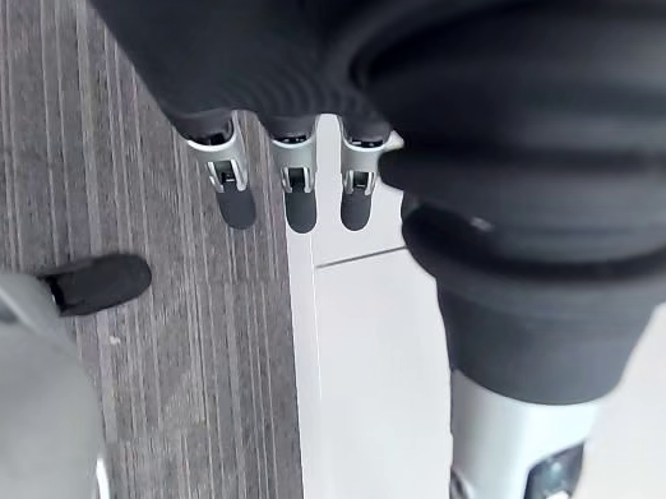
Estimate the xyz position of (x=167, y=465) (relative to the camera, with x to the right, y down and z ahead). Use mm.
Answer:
(-225, 297, 549)

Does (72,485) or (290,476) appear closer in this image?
(72,485)

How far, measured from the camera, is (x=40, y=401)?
0.159m

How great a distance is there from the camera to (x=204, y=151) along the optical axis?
14.8 cm

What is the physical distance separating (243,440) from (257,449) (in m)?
0.029

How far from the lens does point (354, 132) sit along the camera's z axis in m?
0.139

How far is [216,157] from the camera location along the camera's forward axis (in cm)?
15.0

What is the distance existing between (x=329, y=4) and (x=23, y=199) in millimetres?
579

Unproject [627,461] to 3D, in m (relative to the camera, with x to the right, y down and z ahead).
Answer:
(0.171, 0.124, 0.205)

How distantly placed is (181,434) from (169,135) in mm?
424

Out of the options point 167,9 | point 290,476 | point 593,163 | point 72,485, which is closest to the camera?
point 593,163

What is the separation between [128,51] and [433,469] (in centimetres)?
40.2

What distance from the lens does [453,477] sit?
69mm

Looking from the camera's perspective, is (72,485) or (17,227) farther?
(17,227)

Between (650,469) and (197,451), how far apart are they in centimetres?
55.3

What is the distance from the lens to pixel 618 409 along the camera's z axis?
0.685ft

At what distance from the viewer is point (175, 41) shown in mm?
73

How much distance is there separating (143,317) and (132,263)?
74 mm

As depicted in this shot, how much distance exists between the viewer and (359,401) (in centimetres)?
48.2

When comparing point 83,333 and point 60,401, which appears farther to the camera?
point 83,333

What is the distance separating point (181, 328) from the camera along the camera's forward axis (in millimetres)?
575

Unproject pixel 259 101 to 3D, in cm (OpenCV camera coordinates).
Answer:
(-1.6, -3.3, 9.1)

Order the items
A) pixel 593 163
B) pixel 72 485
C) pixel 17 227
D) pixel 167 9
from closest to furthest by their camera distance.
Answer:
pixel 593 163
pixel 167 9
pixel 72 485
pixel 17 227
